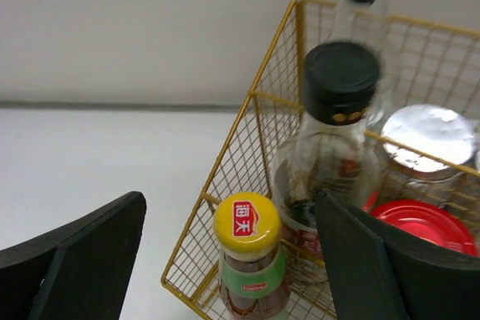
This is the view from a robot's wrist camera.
<question>Which direction, left or right, aligns the end effector with the silver-lidded jar located at 435,130?
Options: right | left</question>
<answer>right</answer>
<question>Find the depth of the silver-lidded jar located at 435,130.
Options: 22.3 cm | 13.4 cm | 61.9 cm | 37.2 cm</question>
<answer>22.3 cm</answer>
<question>Compute the lateral displacement of the yellow-capped bottle located at 252,279 from the center of the fingertips.</question>
<answer>right: 1.2 cm</answer>
<question>Could you estimate how far the red-lidded jar located at 427,222 is from the camera?
Options: 20.2 cm | 57.7 cm | 11.9 cm | 34.1 cm</question>
<answer>20.2 cm</answer>
<question>Please report the left/right offset of the red-lidded jar located at 427,222 from the gripper.
Options: right: 12.0 cm | left: 12.0 cm</question>
<answer>right: 12.0 cm</answer>
<question>So how far away from us is the yellow-capped bottle located at 252,279 in this picture?
Options: 30.6 cm | 18.0 cm | 52.0 cm | 10.6 cm</question>
<answer>18.0 cm</answer>
